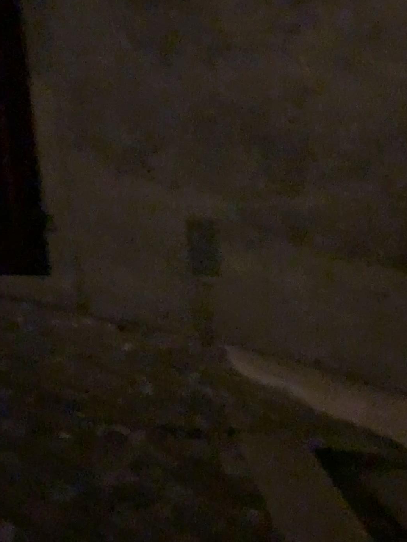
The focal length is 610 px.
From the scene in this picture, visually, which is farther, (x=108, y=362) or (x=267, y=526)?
(x=108, y=362)

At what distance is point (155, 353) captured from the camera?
121 inches

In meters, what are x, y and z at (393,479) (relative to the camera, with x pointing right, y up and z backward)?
(0.74, -0.81, -2.43)

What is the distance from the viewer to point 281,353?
318cm

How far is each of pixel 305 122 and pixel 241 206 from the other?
512 millimetres

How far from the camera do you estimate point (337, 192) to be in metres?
2.89

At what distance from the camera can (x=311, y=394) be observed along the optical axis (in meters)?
2.91

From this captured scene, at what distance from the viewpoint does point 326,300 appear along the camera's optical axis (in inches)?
120

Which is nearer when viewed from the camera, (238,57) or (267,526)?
(267,526)

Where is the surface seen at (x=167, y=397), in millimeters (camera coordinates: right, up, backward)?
(-156, -552, -2706)

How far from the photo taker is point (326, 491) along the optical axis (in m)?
2.19

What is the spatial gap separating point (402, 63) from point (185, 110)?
3.31 feet

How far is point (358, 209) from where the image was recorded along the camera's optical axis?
2891mm

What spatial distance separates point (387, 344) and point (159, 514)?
1.57 metres

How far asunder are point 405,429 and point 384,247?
84cm

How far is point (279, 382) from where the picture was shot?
9.70ft

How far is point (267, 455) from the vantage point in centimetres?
237

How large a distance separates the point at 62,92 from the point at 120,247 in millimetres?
837

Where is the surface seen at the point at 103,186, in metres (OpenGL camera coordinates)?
(-0.51, 0.43, -3.11)

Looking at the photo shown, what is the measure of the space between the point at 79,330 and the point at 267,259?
1.03 metres
